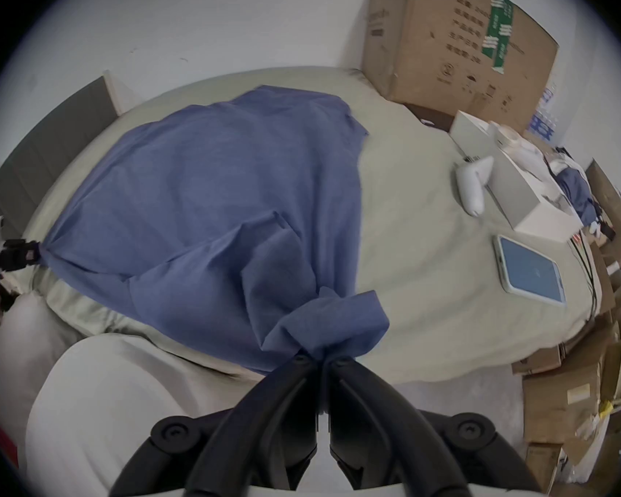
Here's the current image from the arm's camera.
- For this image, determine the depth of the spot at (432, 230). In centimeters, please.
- 19.1cm.
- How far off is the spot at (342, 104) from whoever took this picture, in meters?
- 0.342m.
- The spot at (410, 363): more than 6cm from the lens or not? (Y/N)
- Y.
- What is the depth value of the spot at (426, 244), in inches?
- 7.1in.
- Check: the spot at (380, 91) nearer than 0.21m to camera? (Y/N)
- N.
